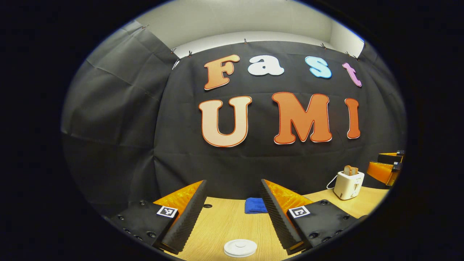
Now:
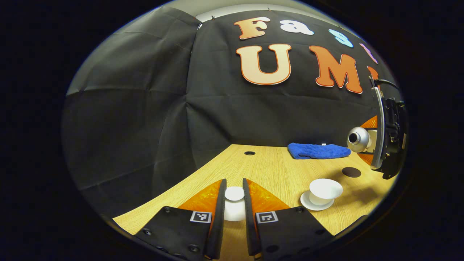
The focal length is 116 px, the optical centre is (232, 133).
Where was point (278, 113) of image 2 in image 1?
[235, 172]
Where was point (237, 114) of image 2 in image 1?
[197, 172]
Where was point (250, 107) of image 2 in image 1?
[209, 166]
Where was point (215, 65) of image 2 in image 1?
[179, 122]
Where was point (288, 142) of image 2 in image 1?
[247, 196]
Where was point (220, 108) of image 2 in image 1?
[182, 165]
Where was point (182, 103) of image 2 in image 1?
[150, 157]
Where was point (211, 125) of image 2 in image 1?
[175, 178]
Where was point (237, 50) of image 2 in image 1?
[200, 105]
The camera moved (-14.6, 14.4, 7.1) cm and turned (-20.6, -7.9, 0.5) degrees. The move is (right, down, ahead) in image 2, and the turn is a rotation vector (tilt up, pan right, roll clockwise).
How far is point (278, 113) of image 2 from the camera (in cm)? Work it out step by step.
In image 1: (235, 172)
Lens distortion: too large to triangulate
Depth by eye ≈ 60.1 cm
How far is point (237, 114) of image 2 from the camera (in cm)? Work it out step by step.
In image 1: (197, 172)
Lens distortion: too large to triangulate
Depth by eye ≈ 66.2 cm
